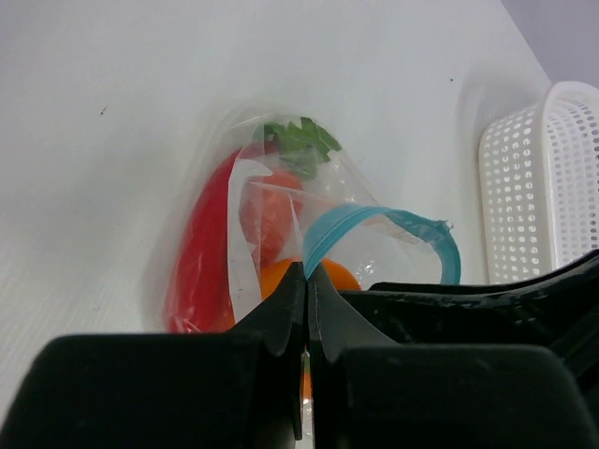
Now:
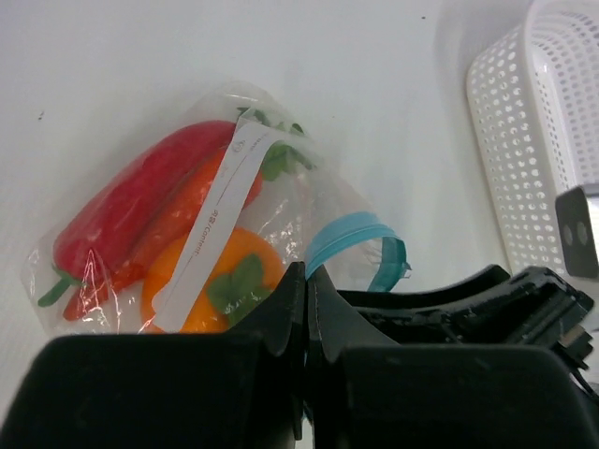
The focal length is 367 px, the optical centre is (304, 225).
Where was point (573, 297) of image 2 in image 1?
moved
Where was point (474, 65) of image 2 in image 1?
[489, 130]
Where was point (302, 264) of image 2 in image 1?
on the gripper
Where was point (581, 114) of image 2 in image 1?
[569, 198]
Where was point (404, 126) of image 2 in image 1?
[422, 175]
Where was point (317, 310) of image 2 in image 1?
on the gripper
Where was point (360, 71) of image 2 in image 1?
[392, 116]
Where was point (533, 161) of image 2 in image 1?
[533, 229]
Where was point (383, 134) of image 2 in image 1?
[403, 178]
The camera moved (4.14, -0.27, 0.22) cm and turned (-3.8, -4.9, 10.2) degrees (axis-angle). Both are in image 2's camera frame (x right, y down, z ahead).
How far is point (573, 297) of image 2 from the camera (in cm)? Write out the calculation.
Same point in image 1: it moved, so can't triangulate
Estimated depth: about 11.3 cm
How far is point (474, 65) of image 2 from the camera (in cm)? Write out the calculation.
Same point in image 1: (489, 130)
Lens distortion: small
With the camera's turn undone = (489, 130) rotated by (3.8, 4.9, -10.2) degrees = (511, 62)
Parallax in x = 511 - 474 = 37 px
Pixels from centre = 511 - 304 = 207 px
Depth = (focal length * move right - pixels from centre * move ahead) / parallax = (367 * 4.14 - 207 * 0.22) / 37 = (1519.38 - 45.54) / 37 = 1473.84 / 37 = 39.8 cm
